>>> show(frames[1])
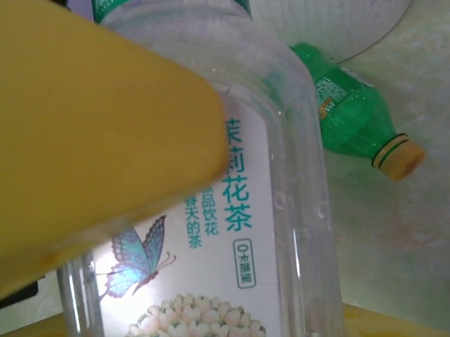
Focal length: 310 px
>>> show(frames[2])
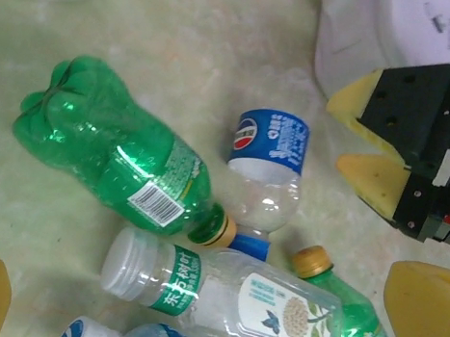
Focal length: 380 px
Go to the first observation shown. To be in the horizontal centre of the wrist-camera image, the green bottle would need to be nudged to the left.
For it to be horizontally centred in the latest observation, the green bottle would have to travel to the right.
